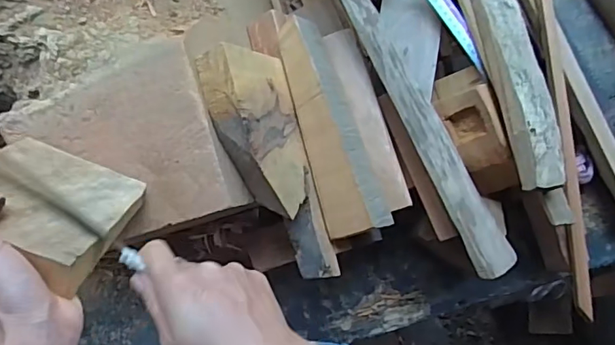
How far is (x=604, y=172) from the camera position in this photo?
67.6 centimetres

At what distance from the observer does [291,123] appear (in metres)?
0.542

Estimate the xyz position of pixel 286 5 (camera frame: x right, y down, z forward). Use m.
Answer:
(-0.028, -0.226, 0.678)

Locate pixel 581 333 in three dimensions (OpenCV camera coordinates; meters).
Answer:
(0.724, 0.425, 1.325)

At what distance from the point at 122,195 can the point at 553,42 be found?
1.824 ft

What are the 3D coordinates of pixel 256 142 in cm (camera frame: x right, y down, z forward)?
(-4.9, -2.9, 48.3)

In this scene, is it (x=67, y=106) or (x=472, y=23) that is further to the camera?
(x=472, y=23)

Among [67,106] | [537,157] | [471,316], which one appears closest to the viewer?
[67,106]

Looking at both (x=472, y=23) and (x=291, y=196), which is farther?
(x=472, y=23)

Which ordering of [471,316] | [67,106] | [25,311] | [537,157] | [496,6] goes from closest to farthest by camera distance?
[25,311]
[67,106]
[537,157]
[496,6]
[471,316]

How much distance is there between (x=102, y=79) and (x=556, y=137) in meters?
0.491

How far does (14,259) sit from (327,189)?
0.302 meters

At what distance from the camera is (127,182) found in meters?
0.451

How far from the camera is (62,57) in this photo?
0.482 metres

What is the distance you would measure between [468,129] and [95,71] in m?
0.425

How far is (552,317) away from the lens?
130.5cm

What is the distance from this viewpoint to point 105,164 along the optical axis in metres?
0.472

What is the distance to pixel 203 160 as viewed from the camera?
48.5 centimetres

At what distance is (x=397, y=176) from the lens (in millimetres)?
562

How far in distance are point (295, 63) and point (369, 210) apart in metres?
0.183

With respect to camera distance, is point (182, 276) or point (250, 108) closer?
point (182, 276)

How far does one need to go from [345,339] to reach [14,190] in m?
0.429

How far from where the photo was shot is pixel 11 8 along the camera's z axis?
48.2 centimetres
